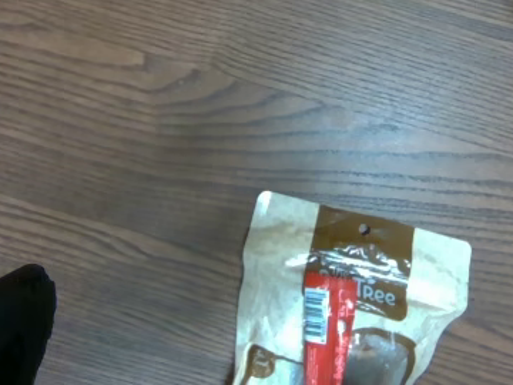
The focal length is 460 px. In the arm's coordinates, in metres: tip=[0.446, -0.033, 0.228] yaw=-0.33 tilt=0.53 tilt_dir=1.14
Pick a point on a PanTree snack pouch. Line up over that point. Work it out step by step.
PanTree snack pouch: pixel (354, 293)
Where the gripper would land: (273, 201)
Error right in the picture ~ 0.054 m
Error up in the picture ~ -0.059 m
Picture right, in the arm's axes = (cos(yaw), sin(yaw)) = (cos(-0.33), sin(-0.33)) = (0.946, -0.324)
Picture up, in the arm's axes = (-sin(yaw), cos(yaw)) = (0.324, 0.946)
Move = error right * picture right + error up * picture up = 0.054 * (0.946, -0.324) + (-0.059) * (0.324, 0.946) = (0.032, -0.073) m
Goal = tip + move = (0.446, -0.033) + (0.032, -0.073) = (0.478, -0.106) m
Distance to move = sqrt(0.032**2 + (-0.073)**2) = 0.080 m
Lined up already (within 0.02 m)? 0.080 >= 0.02, so no
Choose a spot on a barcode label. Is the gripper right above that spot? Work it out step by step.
Barcode label: pixel (315, 294)
Where the gripper would land: (273, 201)
Error right in the picture ~ 0.028 m
Error up in the picture ~ -0.059 m
Picture right, in the arm's axes = (cos(yaw), sin(yaw)) = (cos(-0.33), sin(-0.33)) = (0.946, -0.324)
Picture up, in the arm's axes = (-sin(yaw), cos(yaw)) = (0.324, 0.946)
Move = error right * picture right + error up * picture up = 0.028 * (0.946, -0.324) + (-0.059) * (0.324, 0.946) = (0.007, -0.065) m
Goal = tip + move = (0.446, -0.033) + (0.007, -0.065) = (0.453, -0.098) m
Distance to move = sqrt(0.007**2 + (-0.065)**2) = 0.065 m
Lined up (within 0.02 m)? 0.065 >= 0.02, so no
